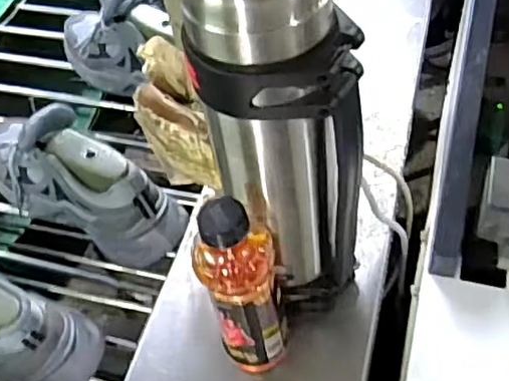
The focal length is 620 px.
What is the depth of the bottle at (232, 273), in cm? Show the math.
Edges: (223, 195), (251, 372)
Actual size ≈ 16.3 cm
Apparent size = √((251 - 223)² + (372 - 195)²) = 179 px
Depth = focal length × actual size / apparent size = 620 × 16.3 / 179 = 56.5 cm
